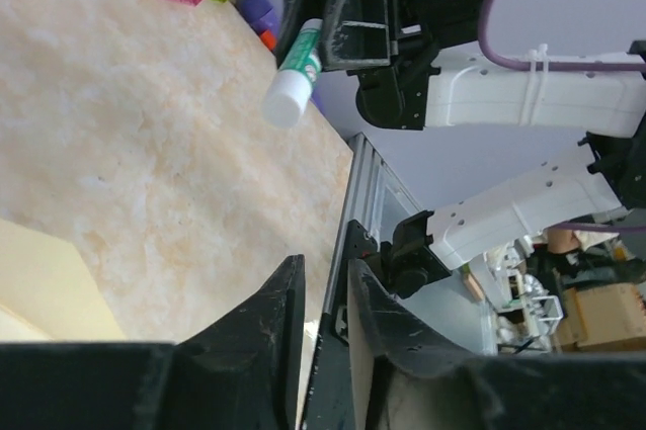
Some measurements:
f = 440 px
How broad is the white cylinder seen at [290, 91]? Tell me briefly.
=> Roughly 0.7 inches.
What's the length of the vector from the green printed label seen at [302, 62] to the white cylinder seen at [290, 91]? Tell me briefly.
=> I get 1.0 inches.
